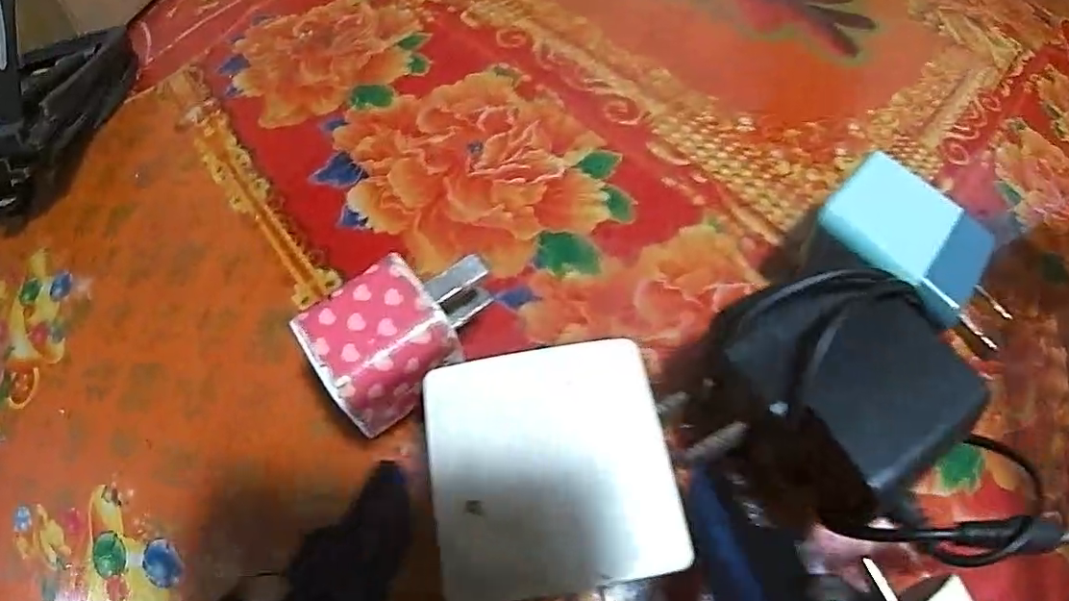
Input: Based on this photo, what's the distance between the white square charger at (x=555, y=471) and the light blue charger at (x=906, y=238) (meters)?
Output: 0.104 m
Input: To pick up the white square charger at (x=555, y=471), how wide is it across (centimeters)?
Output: 4.6 cm
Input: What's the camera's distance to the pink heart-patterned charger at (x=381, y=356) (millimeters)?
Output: 117 mm
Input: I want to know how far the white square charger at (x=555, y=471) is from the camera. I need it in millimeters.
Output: 110 mm
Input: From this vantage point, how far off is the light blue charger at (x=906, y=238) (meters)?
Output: 0.130 m
